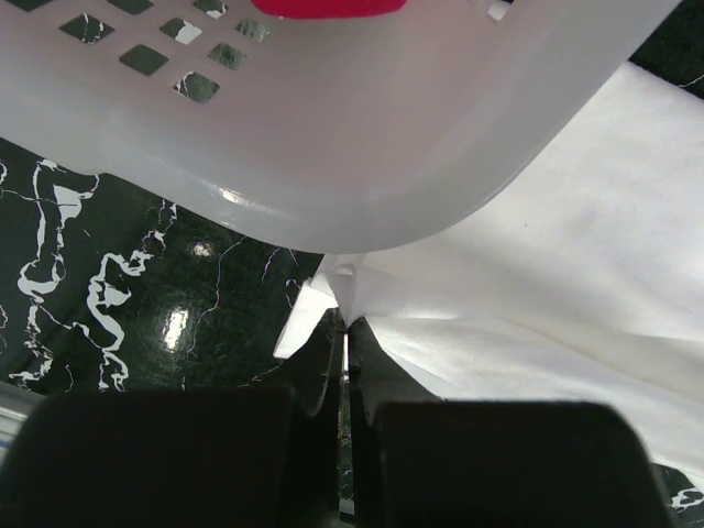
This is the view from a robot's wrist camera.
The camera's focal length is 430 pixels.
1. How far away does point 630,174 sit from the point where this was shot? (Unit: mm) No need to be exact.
169 mm
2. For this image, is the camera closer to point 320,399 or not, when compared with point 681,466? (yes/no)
yes
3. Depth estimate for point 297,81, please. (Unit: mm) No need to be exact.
88 mm
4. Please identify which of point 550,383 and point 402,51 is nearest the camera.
point 402,51
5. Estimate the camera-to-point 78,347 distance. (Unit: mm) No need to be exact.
281 mm
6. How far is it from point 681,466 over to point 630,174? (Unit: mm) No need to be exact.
222 mm
